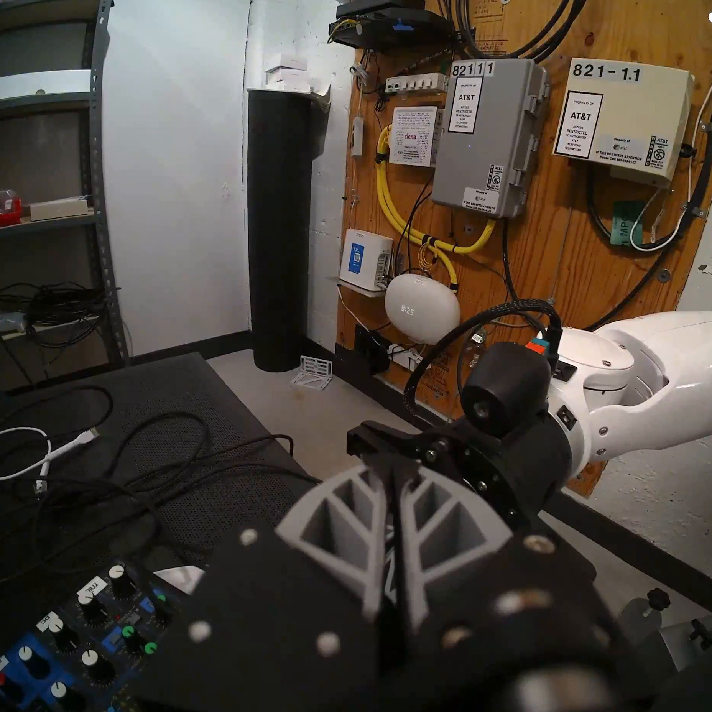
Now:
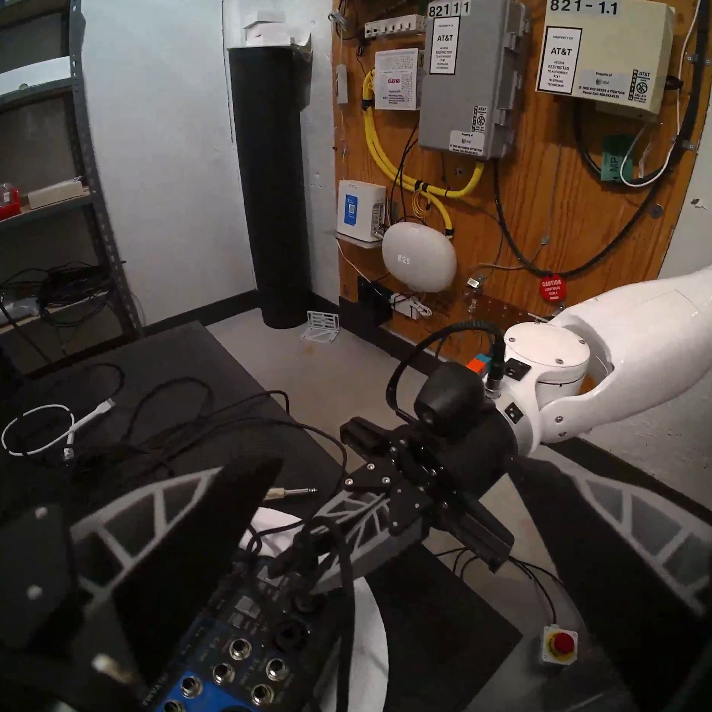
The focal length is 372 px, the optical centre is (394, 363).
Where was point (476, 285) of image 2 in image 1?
[479, 341]
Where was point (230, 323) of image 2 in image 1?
[219, 361]
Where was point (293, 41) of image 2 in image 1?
[313, 91]
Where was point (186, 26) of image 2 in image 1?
[209, 61]
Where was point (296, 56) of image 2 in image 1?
[314, 105]
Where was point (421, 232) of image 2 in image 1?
[427, 284]
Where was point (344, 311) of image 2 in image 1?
[339, 358]
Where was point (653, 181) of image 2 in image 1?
[664, 246]
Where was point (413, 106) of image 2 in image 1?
[428, 162]
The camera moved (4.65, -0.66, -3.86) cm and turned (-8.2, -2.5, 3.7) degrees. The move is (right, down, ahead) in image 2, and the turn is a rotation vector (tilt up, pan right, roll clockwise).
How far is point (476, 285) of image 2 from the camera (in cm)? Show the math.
In image 1: (479, 341)
Lens distortion: small
Corrected for the turn = (479, 341) rotated by (8.2, 2.5, -3.7) degrees = (495, 280)
Disparity in x = 495 - 476 = 19 px
Pixels from centre = 495 - 394 = 101 px
Depth = (focal length · move right - pixels from centre · move ahead) / disparity = (372 · 4.65 - 101 · (-3.86)) / 19 = (1729.8 - (-389.86)) / 19 = 2119.66 / 19 = 111.6 cm
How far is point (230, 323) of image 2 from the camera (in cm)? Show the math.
In image 1: (219, 361)
Lens distortion: small
Corrected for the turn = (219, 361) rotated by (8.2, 2.5, -3.7) degrees = (236, 319)
Disparity in x = 236 - 230 = 6 px, too small to triangulate
Depth by eye ≈ 187.4 cm
